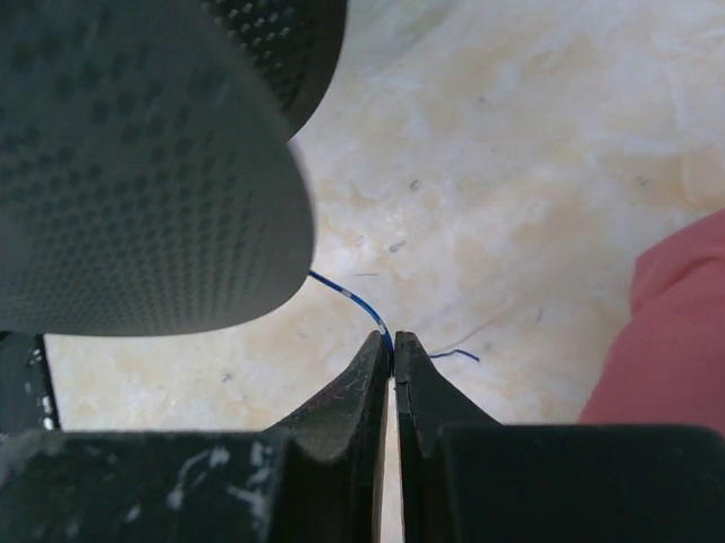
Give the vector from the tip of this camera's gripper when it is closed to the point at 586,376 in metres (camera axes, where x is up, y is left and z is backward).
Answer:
(-0.029, -0.098, -0.077)

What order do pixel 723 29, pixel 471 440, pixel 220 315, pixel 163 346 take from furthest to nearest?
1. pixel 163 346
2. pixel 723 29
3. pixel 220 315
4. pixel 471 440

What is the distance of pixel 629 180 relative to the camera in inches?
9.15

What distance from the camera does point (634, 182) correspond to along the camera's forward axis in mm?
231

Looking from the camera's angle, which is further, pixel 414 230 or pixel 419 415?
pixel 414 230

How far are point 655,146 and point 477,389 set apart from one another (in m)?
0.151

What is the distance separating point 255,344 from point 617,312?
21.9 cm

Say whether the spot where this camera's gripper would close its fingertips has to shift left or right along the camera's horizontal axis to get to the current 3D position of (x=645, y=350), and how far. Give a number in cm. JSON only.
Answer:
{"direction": "right", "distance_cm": 9.9}

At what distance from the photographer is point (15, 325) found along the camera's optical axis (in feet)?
0.499

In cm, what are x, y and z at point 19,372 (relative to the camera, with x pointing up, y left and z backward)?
(-8.6, 28.9, -43.8)

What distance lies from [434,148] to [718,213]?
0.156 m

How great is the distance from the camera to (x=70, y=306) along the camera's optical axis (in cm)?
13.2

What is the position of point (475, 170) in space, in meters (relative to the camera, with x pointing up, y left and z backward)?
(0.057, -0.064, -0.274)

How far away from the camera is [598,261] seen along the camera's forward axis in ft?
0.762

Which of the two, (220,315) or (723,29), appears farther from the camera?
(723,29)

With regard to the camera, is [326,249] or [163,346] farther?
[163,346]

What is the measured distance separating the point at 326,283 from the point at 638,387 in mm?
186

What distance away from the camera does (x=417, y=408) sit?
8.7 cm

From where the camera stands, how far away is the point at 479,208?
26.8 cm

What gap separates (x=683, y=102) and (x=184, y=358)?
0.342 m

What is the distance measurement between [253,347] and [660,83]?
11.03 inches

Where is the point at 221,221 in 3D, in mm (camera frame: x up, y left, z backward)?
(9, 24, -86)

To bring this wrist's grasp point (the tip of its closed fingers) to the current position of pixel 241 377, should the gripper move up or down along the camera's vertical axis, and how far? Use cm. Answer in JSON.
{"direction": "down", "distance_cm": 4.7}

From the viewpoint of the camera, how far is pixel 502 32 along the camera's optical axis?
0.281m

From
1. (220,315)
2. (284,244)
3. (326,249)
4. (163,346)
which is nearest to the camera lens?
(284,244)

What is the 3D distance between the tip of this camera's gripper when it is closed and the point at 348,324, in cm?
14.8

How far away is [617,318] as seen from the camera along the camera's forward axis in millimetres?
223
